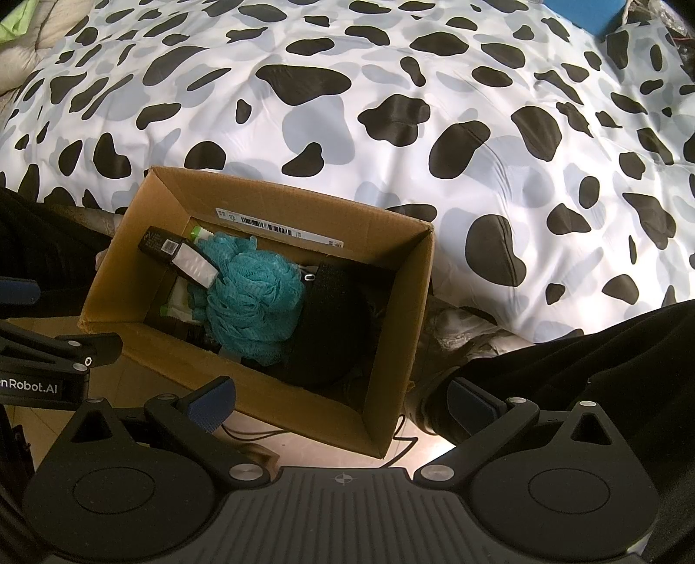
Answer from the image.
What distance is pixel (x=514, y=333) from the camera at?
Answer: It's about 12.9 inches away.
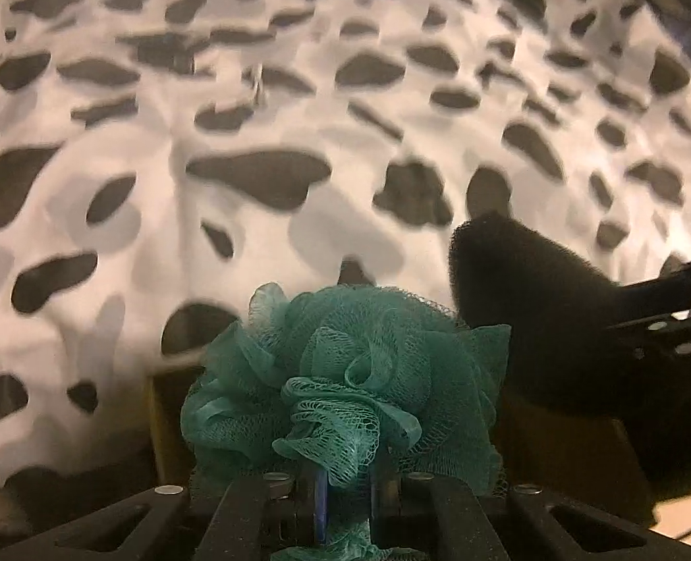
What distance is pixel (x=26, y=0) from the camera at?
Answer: It's about 18.6 inches away.
